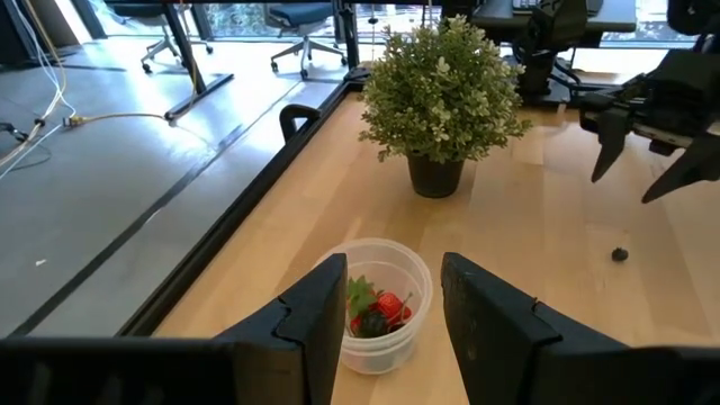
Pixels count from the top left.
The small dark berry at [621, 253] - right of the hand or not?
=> Yep
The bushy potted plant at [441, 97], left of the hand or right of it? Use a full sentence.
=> The lateral correction needed for the bushy potted plant at [441, 97] is to the right.
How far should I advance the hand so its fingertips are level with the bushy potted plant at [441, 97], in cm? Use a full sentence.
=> The gripper's remaining advance to be level with the bushy potted plant at [441, 97] is 31.0 centimetres.
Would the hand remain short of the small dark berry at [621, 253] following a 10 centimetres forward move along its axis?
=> Yep
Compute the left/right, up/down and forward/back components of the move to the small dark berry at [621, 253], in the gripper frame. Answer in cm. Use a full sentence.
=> The fingertips will meet the small dark berry at [621, 253] after a gripper-frame move of 27.1 centimetres to the right, 12.8 centimetres down and 25.7 centimetres forward.
